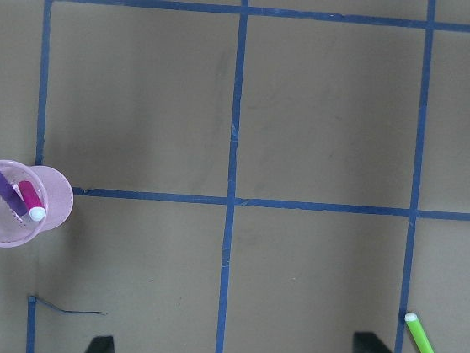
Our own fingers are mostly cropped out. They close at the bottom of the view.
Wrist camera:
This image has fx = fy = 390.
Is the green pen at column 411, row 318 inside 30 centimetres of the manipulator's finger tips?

No.

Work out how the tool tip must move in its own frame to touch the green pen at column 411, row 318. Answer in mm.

258 right, 130 down and 336 forward

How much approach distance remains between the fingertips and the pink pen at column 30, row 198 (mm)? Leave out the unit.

252

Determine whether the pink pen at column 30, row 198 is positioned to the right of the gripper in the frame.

No.

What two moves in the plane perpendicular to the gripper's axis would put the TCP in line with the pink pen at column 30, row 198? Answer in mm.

191 left and 34 up

